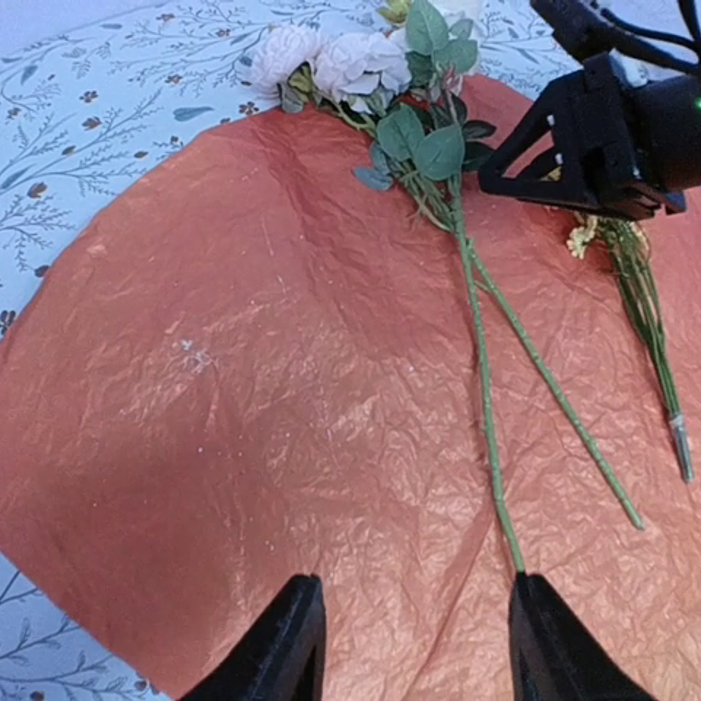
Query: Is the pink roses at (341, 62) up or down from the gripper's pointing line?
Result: up
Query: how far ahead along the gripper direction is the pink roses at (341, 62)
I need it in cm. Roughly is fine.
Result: 31
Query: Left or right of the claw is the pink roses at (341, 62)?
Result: left
